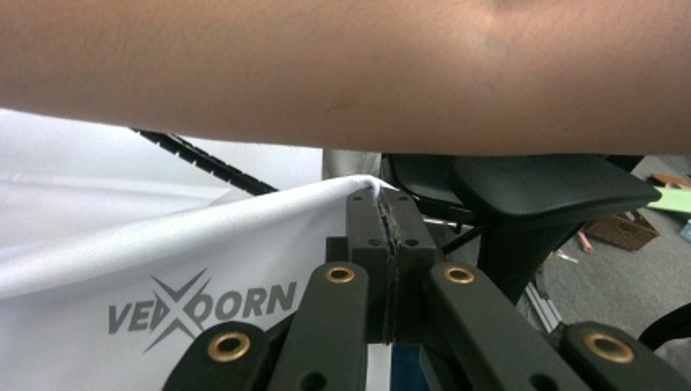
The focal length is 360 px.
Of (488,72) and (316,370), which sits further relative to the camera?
(488,72)

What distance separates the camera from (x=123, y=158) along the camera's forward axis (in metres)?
0.29

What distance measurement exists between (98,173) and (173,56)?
0.19 m

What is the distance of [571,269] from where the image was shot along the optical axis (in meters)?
1.38

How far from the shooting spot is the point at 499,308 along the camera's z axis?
0.06 meters

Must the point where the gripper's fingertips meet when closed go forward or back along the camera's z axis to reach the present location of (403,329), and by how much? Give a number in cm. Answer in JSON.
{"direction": "back", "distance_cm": 2.9}

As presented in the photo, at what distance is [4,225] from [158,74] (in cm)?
17.0

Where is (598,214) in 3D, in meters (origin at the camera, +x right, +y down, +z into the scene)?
(0.236, 0.017, 0.328)

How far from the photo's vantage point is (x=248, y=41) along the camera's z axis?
134 millimetres

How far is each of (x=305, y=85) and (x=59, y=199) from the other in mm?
208

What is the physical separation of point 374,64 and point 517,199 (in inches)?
7.88

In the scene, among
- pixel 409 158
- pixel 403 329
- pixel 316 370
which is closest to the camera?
pixel 316 370

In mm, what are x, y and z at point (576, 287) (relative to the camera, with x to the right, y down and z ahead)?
(862, 343, 1313)

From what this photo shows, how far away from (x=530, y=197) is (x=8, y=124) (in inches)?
17.16

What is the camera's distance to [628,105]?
0.15 meters

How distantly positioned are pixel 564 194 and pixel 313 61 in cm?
26.4

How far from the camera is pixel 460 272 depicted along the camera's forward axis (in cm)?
7.5

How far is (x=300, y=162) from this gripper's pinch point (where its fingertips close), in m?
0.24

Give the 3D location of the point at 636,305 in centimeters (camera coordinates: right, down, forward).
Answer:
(109.1, 41.2, 131.7)

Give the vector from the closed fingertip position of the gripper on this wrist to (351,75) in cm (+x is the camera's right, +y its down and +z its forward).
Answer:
(-0.7, -5.6, 3.0)

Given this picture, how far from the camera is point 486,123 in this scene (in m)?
0.16

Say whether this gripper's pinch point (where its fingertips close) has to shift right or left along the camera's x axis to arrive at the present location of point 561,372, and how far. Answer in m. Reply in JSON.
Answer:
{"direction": "right", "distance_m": 0.021}

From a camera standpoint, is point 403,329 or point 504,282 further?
point 504,282

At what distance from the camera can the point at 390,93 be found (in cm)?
15.0

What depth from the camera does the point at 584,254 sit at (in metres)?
1.48

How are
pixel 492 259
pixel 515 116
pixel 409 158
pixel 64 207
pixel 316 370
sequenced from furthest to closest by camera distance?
pixel 409 158 → pixel 492 259 → pixel 64 207 → pixel 515 116 → pixel 316 370

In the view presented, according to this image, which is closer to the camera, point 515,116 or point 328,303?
point 328,303
